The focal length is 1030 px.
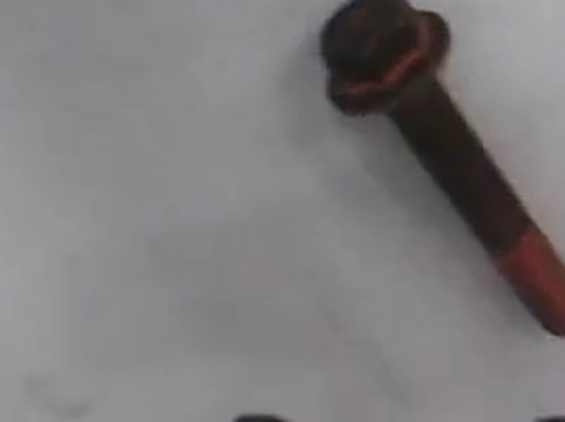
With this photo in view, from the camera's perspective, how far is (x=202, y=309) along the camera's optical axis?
175mm

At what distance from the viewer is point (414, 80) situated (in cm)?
15.6

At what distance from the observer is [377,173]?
17.4 cm

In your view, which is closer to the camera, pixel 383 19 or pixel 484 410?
pixel 383 19

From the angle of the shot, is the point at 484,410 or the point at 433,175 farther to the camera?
the point at 484,410

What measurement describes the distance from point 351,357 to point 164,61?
0.07 m

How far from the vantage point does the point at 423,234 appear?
182mm

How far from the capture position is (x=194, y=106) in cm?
16.2

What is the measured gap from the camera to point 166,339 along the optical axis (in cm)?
17.5

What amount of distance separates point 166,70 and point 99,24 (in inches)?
0.46

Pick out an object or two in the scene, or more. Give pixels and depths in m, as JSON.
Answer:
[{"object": "loose rusty bolt", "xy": [454, 160], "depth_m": 0.169}]

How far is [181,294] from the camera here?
0.566ft

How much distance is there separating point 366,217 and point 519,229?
0.092 ft

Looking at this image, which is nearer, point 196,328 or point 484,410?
point 196,328

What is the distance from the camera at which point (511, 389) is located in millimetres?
201

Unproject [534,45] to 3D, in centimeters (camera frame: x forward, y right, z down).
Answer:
(17.4, 4.3, -2.9)

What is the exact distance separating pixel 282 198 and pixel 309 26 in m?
0.03

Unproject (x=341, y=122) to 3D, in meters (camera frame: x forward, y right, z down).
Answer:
(0.169, 0.010, -0.015)
